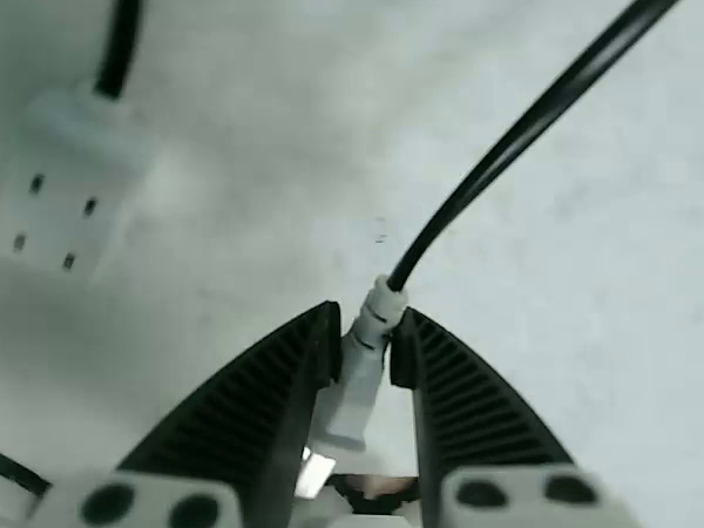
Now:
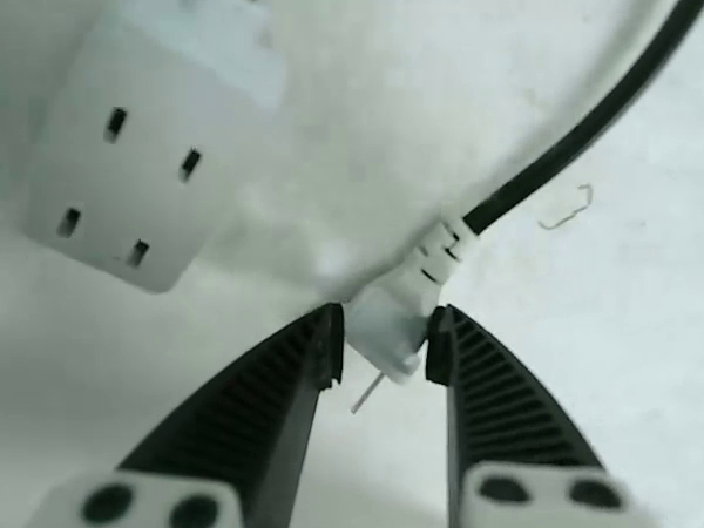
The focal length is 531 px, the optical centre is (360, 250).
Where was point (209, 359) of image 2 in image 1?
[155, 327]
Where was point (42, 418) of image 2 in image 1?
[36, 374]
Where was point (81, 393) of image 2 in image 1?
[62, 355]
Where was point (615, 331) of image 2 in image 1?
[464, 301]
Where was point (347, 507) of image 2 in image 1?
hidden
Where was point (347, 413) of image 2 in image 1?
hidden
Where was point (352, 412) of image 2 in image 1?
hidden
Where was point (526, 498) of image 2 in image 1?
on the gripper
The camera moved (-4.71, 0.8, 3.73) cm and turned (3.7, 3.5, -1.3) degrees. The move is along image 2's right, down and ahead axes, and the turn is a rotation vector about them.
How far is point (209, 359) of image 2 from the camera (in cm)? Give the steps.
Same point in image 1: (155, 327)
Lens distortion: small
With the camera's turn undone = (155, 327) rotated by (-3.7, -3.5, 1.3) degrees = (112, 360)
Shift in x = 112 − 209 = -97 px
Pixels from centre = 112 − 360 = -248 px
Depth = (focal length × move right − pixels from centre × move ahead) ÷ shift = (531 × (-4.71) − (-248) × 3.73) ÷ (-97) = (-2501.01 − (-925.04)) ÷ (-97) = -1575.97 ÷ (-97) = 16.2 cm
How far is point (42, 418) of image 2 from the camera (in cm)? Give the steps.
Same point in image 1: (36, 374)
Lens distortion: small
With the camera's turn undone = (36, 374) rotated by (-3.7, -3.5, 1.3) degrees = (-20, 408)
Shift in x = -20 − 42 = -62 px
Pixels from centre = -20 − 360 = -380 px
Depth = (focal length × move right − pixels from centre × move ahead) ÷ shift = (531 × (-4.71) − (-380) × 3.73) ÷ (-62) = (-2501.01 − (-1417.4)) ÷ (-62) = -1083.61 ÷ (-62) = 17.5 cm
